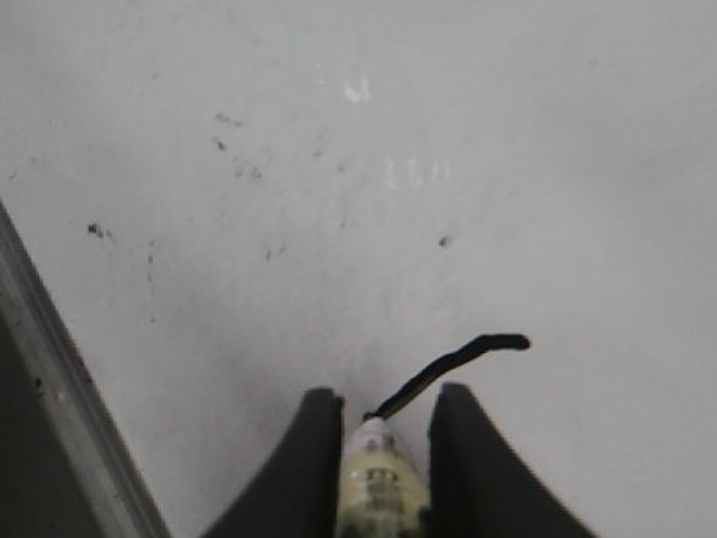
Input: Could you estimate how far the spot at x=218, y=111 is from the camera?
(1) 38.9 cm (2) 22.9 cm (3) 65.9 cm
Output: (2)
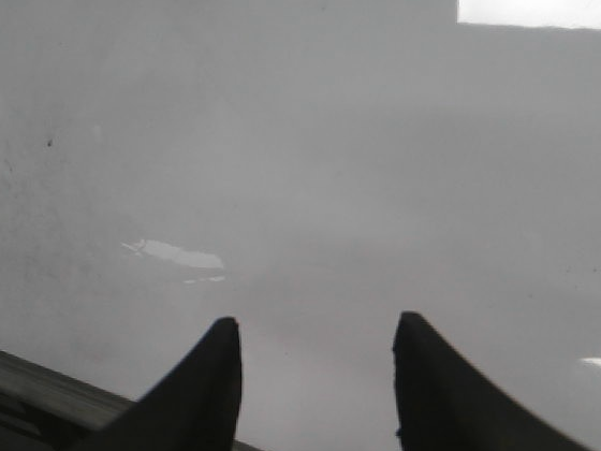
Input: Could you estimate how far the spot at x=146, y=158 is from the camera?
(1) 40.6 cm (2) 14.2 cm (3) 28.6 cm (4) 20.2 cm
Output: (3)
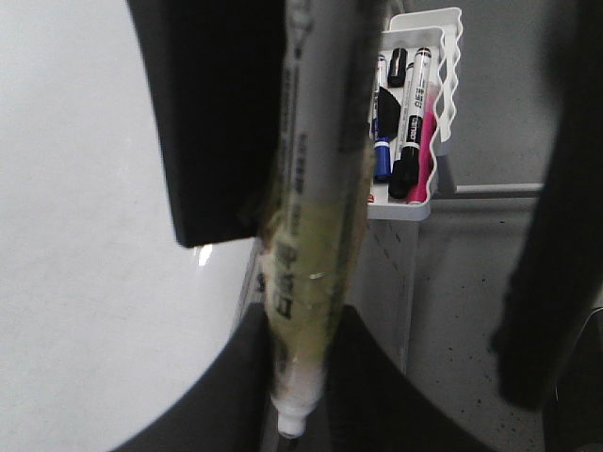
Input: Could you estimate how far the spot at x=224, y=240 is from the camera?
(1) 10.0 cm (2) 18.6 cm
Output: (1)
